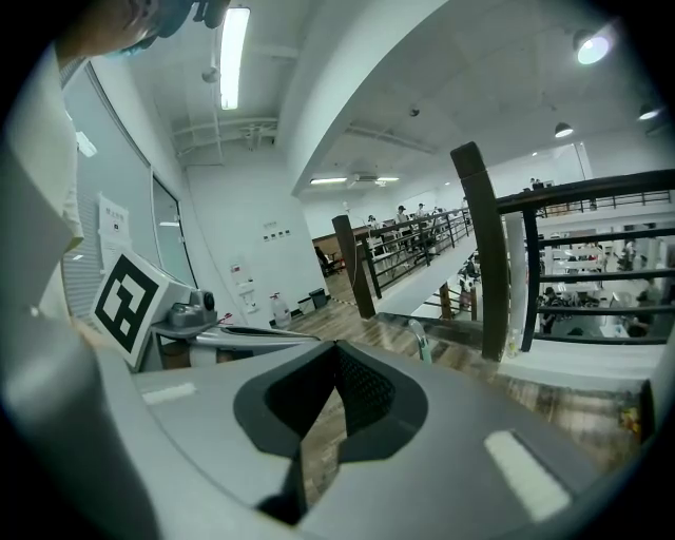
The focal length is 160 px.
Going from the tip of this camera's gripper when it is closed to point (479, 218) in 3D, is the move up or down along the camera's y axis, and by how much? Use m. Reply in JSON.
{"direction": "up", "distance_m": 0.282}

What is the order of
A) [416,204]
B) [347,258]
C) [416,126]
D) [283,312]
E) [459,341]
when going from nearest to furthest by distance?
[459,341] → [347,258] → [283,312] → [416,126] → [416,204]

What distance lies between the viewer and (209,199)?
2.102 m

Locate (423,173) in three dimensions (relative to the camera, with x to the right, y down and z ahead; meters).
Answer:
(3.424, -3.596, 5.427)

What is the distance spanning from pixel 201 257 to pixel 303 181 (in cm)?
202.8

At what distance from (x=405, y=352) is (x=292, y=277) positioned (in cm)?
215.2

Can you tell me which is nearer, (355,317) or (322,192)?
(355,317)

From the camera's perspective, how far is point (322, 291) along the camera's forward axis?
289.4 cm

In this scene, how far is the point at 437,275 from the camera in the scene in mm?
2648

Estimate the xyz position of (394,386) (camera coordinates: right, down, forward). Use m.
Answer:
(0.028, 0.059, 0.063)

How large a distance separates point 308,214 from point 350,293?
3.236 m

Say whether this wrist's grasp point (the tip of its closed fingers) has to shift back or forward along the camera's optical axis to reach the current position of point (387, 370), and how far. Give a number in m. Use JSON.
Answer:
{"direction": "back", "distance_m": 0.036}

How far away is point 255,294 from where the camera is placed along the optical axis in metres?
2.285

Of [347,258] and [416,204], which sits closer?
[347,258]

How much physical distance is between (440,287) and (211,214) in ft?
14.255

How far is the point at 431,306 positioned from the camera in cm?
309.0

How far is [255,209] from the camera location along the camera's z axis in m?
2.496

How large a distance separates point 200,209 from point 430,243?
14.593ft

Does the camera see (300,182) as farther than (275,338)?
Yes

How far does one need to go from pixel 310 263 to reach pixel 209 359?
2.896 metres

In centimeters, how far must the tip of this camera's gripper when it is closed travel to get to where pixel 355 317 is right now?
207.1

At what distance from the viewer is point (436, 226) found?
10.436ft

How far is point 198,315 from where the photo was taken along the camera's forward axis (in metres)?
0.118

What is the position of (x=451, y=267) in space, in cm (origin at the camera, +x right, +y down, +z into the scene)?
(240.5, 7.9, 294.2)

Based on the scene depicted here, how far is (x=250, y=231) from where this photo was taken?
8.022 ft

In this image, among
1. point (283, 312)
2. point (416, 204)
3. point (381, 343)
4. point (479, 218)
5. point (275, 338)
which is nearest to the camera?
point (275, 338)

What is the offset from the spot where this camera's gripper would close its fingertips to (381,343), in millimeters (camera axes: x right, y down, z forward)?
(417, 695, 1273)
